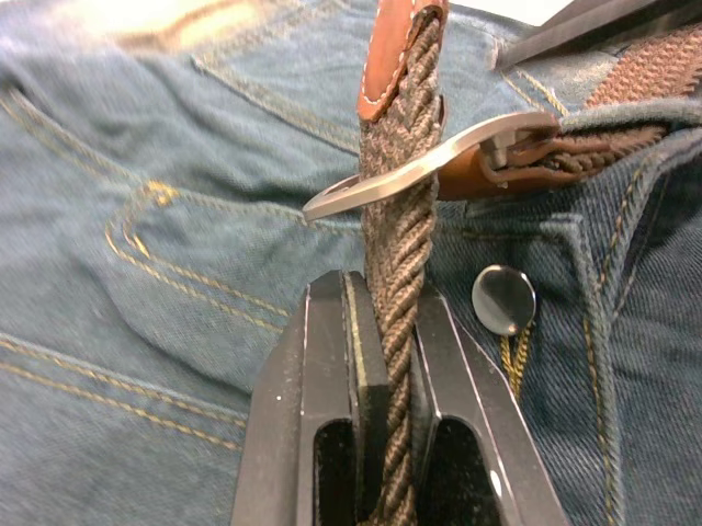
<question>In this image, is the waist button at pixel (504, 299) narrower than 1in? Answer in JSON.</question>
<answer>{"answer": true}</answer>
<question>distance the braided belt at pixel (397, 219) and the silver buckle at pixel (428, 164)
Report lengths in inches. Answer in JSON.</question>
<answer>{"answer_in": 0.4}</answer>
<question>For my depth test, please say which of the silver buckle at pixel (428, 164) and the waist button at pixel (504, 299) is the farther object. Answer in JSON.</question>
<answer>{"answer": "waist button"}</answer>
